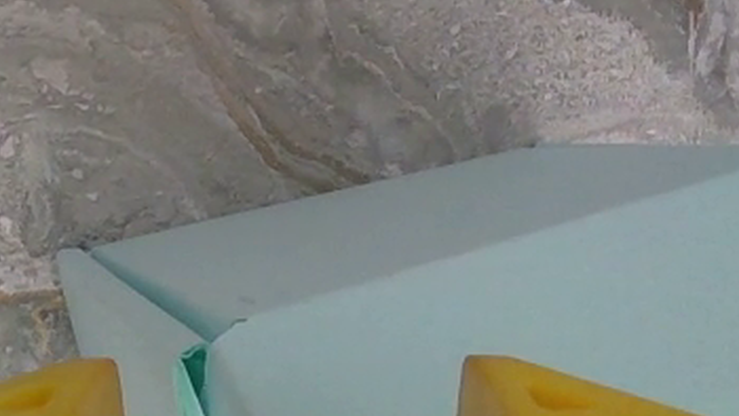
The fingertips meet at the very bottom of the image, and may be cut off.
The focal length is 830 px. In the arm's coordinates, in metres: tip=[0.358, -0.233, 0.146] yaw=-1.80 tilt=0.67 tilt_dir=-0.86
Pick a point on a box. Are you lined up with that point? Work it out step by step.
Box: at (541, 303)
Where the gripper would land, going straight down: (197, 349)
Gap right in the image ≈ 0.055 m
Gap up in the image ≈ 0.004 m
Image right, in the arm's axes = (cos(yaw), sin(yaw)) = (cos(-1.80), sin(-1.80)) = (-0.227, -0.974)
Image up, in the arm's axes = (-sin(yaw), cos(yaw)) = (0.974, -0.227)
Move = gap right × image right + gap up × image up = 0.055 × (-0.227, -0.974) + 0.004 × (0.974, -0.227) = (-0.009, -0.054) m
Goal = tip + move = (0.358, -0.233) + (-0.009, -0.054) = (0.349, -0.287) m
Distance to move = √((-0.009)² + (-0.054)²) = 0.055 m
Lined up (within 0.02 m)? 0.055 ≥ 0.02, so no
